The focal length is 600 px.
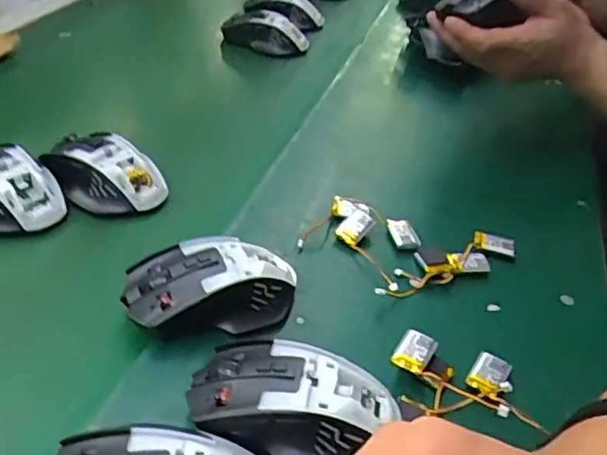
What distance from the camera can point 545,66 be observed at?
0.634 meters

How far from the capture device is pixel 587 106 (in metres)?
0.644

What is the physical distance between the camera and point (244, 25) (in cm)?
80.6

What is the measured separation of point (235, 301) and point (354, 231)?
0.131 m

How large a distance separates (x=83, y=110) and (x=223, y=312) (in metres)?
1.230

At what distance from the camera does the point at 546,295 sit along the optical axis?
1.536 ft

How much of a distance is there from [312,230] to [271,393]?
0.648 feet

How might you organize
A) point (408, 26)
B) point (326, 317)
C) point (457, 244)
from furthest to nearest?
point (408, 26), point (457, 244), point (326, 317)

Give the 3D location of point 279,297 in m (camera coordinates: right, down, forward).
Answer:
(-0.016, 0.047, 0.407)

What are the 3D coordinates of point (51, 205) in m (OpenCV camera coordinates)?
(-0.201, -0.018, 0.479)

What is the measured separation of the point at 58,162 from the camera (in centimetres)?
50.3

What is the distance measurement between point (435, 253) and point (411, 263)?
0.066 ft

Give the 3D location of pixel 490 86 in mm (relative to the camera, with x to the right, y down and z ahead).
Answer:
(202, -152, 649)

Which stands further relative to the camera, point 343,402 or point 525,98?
point 525,98

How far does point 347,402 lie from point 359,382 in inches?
0.89

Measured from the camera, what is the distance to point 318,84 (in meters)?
0.898

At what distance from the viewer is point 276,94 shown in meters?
0.933

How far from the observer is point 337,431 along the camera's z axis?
12.21 inches

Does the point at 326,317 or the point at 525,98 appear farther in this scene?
the point at 525,98

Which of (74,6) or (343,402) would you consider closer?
(343,402)

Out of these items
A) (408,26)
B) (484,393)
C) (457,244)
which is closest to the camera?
(484,393)

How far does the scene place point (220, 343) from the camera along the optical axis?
1.228 ft

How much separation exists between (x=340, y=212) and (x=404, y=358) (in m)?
0.174
